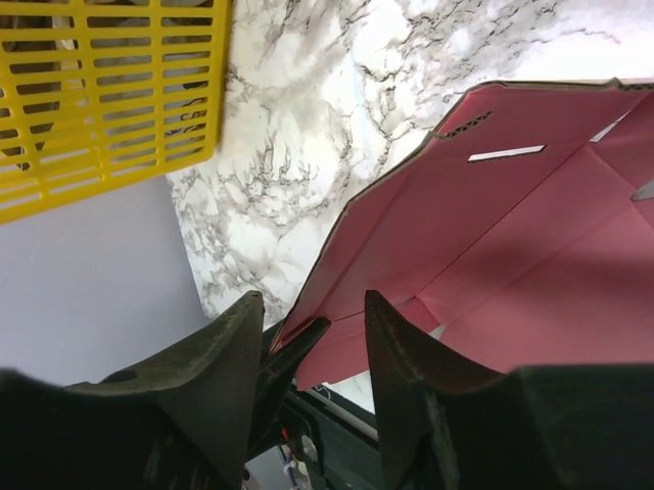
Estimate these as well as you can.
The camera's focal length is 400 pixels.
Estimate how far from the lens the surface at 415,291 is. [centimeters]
22.5 cm.
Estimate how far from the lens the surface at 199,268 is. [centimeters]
63.8 cm.
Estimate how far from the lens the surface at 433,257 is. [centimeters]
18.5 cm.
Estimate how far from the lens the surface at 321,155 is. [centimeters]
28.0 cm.
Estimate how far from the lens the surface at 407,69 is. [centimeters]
19.9 cm.
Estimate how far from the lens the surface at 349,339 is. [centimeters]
22.5 cm.
